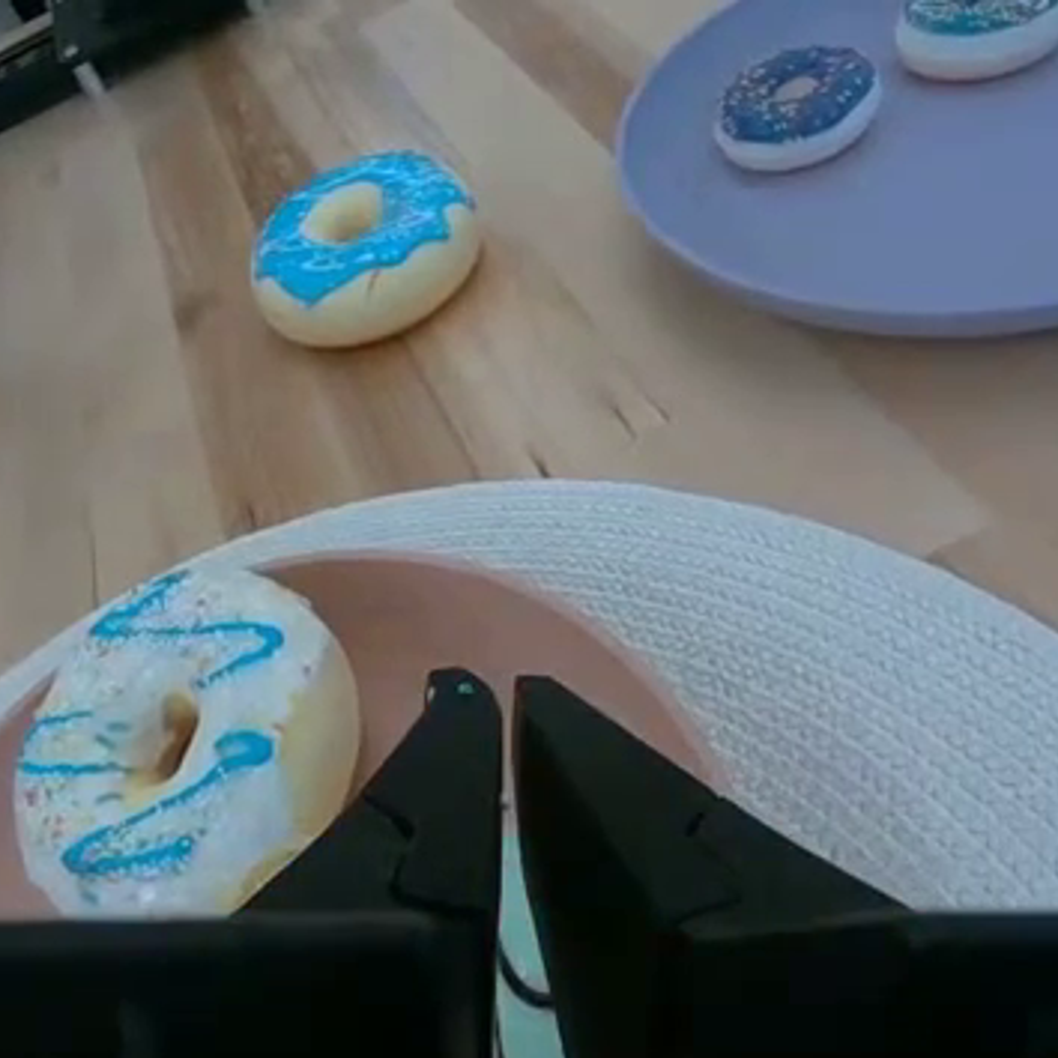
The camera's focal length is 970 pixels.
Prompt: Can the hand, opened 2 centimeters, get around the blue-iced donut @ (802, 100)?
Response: no

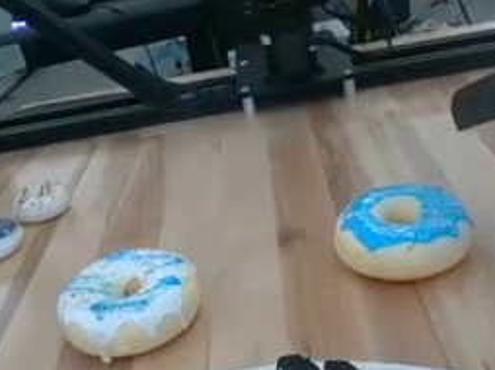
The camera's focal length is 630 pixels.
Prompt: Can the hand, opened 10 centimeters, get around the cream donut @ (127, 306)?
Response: yes

